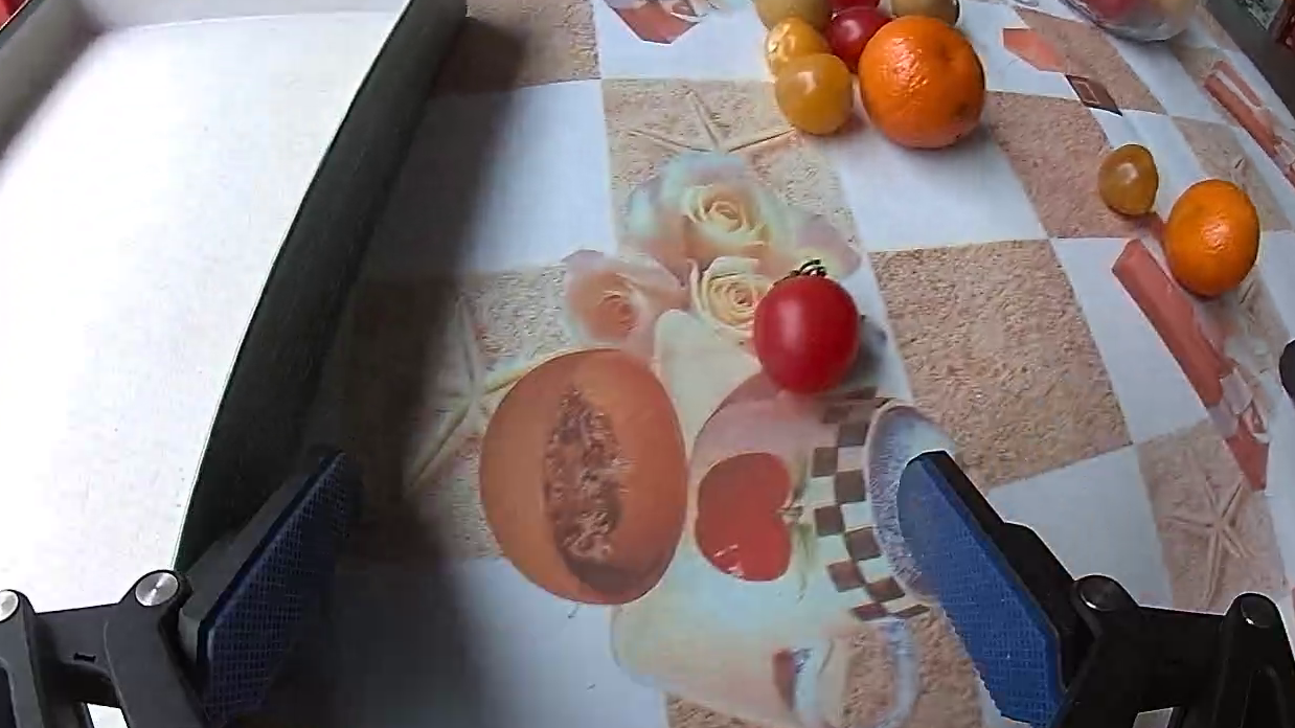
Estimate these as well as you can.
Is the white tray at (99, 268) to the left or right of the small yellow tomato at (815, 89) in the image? left
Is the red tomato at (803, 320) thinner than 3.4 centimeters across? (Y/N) Y
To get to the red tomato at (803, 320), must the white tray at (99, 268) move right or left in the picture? right
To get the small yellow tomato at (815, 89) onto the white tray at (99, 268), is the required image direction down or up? down
